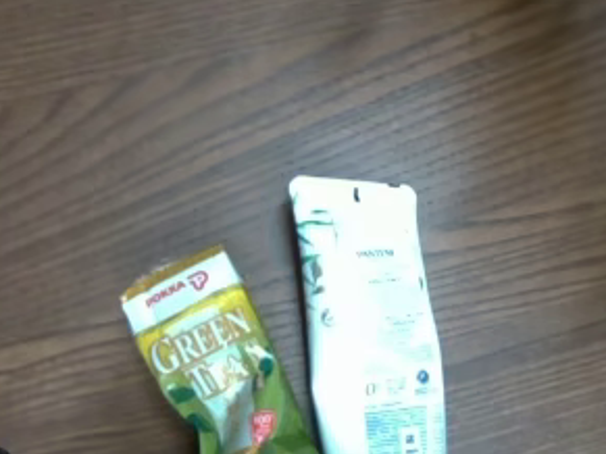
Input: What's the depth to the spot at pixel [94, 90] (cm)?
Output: roughly 36.8 cm
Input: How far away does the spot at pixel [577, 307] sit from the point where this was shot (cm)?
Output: roughly 35.7 cm
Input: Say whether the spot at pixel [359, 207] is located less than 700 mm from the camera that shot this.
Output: yes
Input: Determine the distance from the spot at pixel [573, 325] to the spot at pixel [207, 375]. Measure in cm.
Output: roughly 19.7 cm
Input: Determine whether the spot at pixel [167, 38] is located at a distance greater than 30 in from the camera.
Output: no
